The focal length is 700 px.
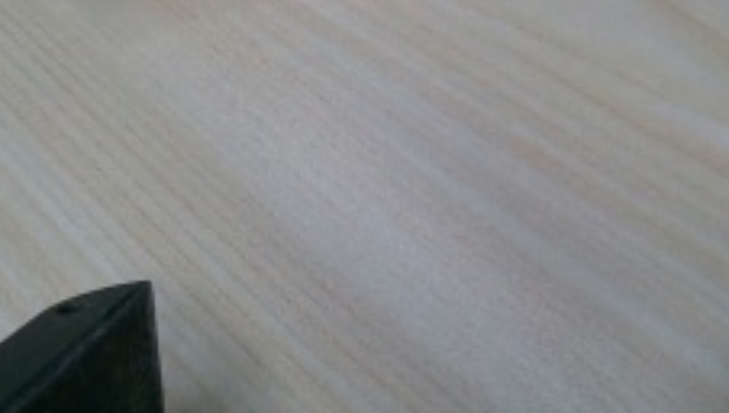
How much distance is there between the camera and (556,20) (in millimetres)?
134

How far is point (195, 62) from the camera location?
0.439 feet

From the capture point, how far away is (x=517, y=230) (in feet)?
0.364

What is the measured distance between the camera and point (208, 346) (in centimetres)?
10.4

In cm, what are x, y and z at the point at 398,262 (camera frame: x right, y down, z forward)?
(0.6, 0.9, 10.9)

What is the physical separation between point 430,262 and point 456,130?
2.6cm

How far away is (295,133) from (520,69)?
43 mm

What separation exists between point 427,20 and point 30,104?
2.89 inches

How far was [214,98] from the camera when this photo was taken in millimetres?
129

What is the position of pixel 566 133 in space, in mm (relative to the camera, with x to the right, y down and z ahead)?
(35, -13, 120)

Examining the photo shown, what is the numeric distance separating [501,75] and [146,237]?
0.067m

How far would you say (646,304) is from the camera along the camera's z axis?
103mm

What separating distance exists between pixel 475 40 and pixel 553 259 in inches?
1.86

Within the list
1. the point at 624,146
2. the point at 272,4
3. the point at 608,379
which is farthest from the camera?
the point at 272,4

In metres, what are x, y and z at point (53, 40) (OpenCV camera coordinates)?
(-0.058, -0.031, 0.139)

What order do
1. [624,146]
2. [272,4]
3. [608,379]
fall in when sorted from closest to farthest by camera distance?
[608,379] → [624,146] → [272,4]

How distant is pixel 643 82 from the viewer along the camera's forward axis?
0.125m

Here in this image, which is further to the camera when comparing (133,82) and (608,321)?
(133,82)

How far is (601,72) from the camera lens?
127 mm

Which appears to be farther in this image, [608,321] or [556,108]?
[556,108]

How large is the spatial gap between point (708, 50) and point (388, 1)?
0.061 metres

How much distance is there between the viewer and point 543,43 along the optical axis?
13.1 cm
